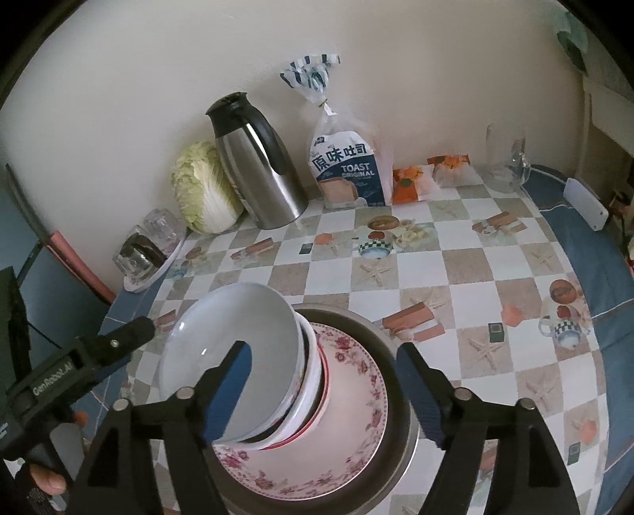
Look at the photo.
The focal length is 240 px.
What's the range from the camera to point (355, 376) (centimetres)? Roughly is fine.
22
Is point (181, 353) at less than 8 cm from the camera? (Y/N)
N.
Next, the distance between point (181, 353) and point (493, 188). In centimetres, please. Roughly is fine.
54
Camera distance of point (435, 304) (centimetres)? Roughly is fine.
28
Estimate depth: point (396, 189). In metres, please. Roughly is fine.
0.40
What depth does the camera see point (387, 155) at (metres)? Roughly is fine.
0.37
